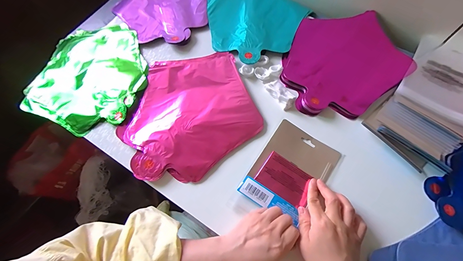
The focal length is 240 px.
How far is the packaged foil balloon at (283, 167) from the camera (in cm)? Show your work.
Edges: (306, 132), (259, 205)
Real size: about 14.4 cm
Size in the image = sqrt((306 - 259)^2 + (205 - 132)^2) = 87 px
Depth = focal length * real size / size in the image = 240 * 14.4 / 87 = 39.7 cm
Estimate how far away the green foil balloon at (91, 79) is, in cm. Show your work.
Edges: (126, 24), (61, 126)
Real size: about 24.9 cm
Size in the image = sqrt((126 - 61)^2 + (126 - 24)^2) = 121 px
Depth = focal length * real size / size in the image = 240 * 24.9 / 121 = 49.4 cm
